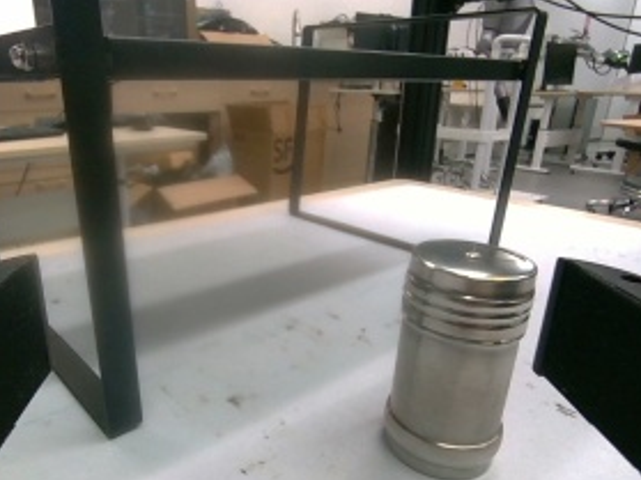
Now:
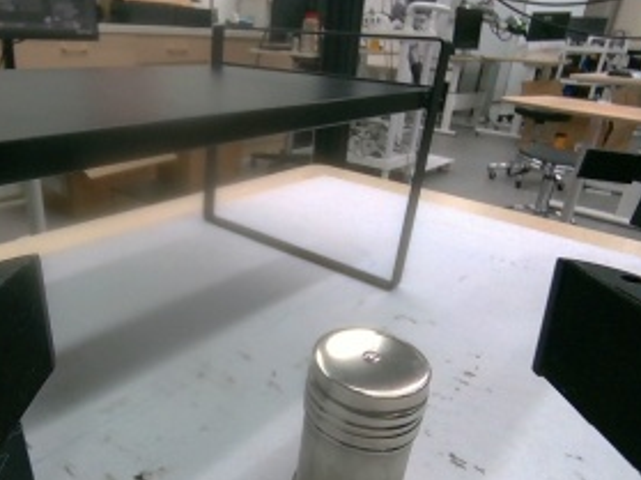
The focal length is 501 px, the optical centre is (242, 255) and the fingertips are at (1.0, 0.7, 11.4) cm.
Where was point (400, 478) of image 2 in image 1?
[505, 388]
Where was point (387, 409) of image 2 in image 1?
[491, 293]
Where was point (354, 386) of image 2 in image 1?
[458, 271]
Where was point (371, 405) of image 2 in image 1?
[474, 288]
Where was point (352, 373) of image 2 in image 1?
[454, 262]
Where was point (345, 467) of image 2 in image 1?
[446, 364]
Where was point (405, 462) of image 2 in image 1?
[509, 371]
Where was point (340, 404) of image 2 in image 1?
[443, 292]
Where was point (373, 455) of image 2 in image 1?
[476, 349]
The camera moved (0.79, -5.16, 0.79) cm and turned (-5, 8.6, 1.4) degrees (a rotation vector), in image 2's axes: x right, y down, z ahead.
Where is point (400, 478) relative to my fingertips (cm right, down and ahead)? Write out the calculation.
Match in image 1: (505, 388)
Lens distortion: small
Without the rotation = (505, 388) rotated by (5, -8.6, -1.4) degrees = (414, 330)
Shift in y = 330 - 478 = -148 px
Pixels from centre = 330 - 255 = 75 px
Depth = (focal length * move down - pixels from centre * move ahead) / shift = (501 * (-5.16) - 75 * 0.79) / (-148) = (-2585.16 - 59.25) / (-148) = -2644.41 / (-148) = 17.9 cm
Right of the camera = (x - centre x) * depth / focal length = (400 - 242) * 17.9 / 501 = 5.6 cm
Down from the camera = (y - centre y) * depth / focal length = (478 - 255) * 17.9 / 501 = 8.0 cm
From the fingertips = (right, down, depth) - fingertips = (5.6, 8.0, 17.9) - (1.0, 0.7, 11.4) = (4.6, 7.3, 6.5) cm
Between the fingers? no
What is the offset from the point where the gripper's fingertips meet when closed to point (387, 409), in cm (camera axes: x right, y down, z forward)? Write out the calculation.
Match in image 1: (491, 293)
Lens distortion: small
Without the rotation = (491, 293) rotated by (5, -8.6, -1.4) degrees = (403, 243)
Shift in y = 243 - 409 = -166 px
Pixels from centre = 243 - 255 = -12 px
Depth = (focal length * move down - pixels from centre * move ahead) / shift = (501 * (-5.16) - (-12) * 0.79) / (-166) = (-2585.16 - (-9.48)) / (-166) = -2575.68 / (-166) = 15.5 cm
Right of the camera = (x - centre x) * depth / focal length = (387 - 242) * 15.5 / 501 = 4.5 cm
Down from the camera = (y - centre y) * depth / focal length = (409 - 255) * 15.5 / 501 = 4.8 cm
From the fingertips = (right, down, depth) - fingertips = (4.5, 4.8, 15.5) - (1.0, 0.7, 11.4) = (3.5, 4.1, 4.1) cm
Between the fingers? no
